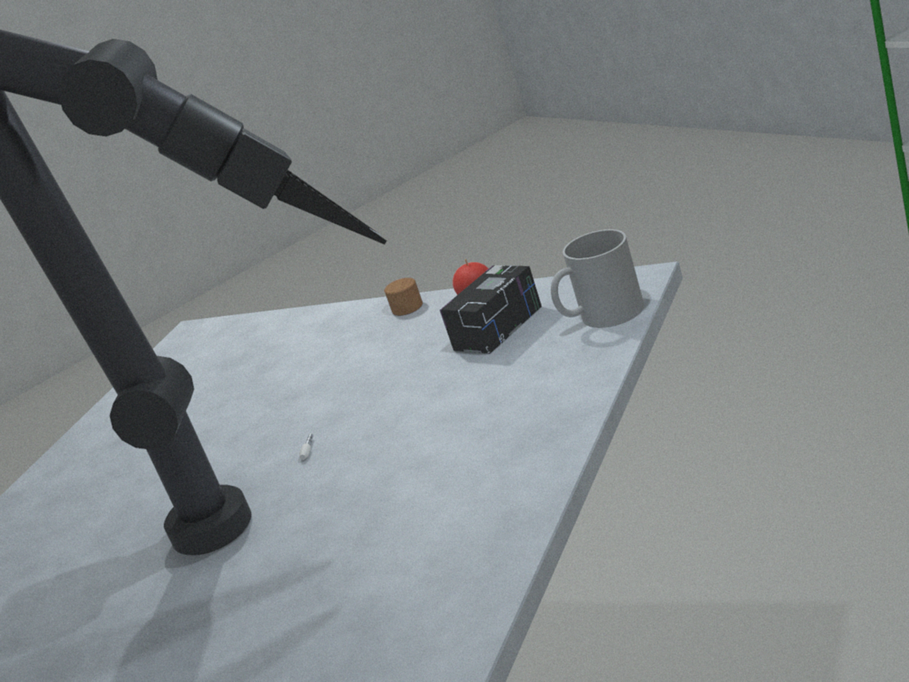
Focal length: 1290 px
spatial distance the cylinder at x=403, y=296 to point x=726, y=633 (metres)	1.0
distance camera to the mug at x=600, y=279 (metres)	1.7
viewer distance to point x=348, y=360 (metres)	1.9
